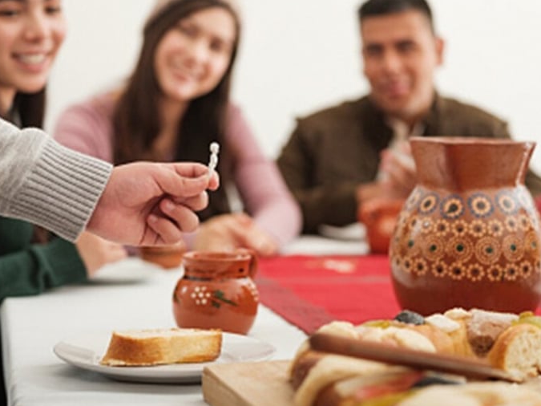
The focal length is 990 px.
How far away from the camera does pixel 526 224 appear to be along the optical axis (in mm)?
1318

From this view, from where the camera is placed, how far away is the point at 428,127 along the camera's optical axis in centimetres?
328

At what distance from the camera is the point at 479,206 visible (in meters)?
1.30

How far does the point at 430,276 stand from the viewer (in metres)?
1.31

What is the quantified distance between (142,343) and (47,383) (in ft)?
0.36

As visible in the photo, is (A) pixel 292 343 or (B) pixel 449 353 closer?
(B) pixel 449 353

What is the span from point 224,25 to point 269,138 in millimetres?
1612

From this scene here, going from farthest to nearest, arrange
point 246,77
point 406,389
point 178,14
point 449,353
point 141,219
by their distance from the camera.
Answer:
point 246,77 > point 178,14 > point 141,219 > point 449,353 > point 406,389

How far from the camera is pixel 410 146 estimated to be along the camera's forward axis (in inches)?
54.3

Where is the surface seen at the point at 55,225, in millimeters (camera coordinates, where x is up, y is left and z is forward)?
(-25, 232, 1068)

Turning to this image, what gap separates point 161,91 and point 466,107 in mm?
1096

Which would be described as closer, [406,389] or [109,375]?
[406,389]

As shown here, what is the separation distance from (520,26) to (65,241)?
131 inches

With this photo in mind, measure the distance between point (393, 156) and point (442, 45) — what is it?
0.95 meters

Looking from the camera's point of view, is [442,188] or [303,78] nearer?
[442,188]

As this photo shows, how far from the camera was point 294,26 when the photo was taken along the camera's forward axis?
14.2 ft

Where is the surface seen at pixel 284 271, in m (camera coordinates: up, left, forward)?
(-0.14, -0.03, 2.02)

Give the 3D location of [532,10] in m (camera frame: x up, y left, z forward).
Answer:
(0.89, -1.21, 4.61)

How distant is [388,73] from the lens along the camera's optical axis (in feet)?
10.7

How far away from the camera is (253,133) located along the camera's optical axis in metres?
2.96

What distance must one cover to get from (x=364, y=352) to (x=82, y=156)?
486mm

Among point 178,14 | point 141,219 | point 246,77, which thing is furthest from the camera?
point 246,77

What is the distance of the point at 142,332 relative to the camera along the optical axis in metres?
1.06
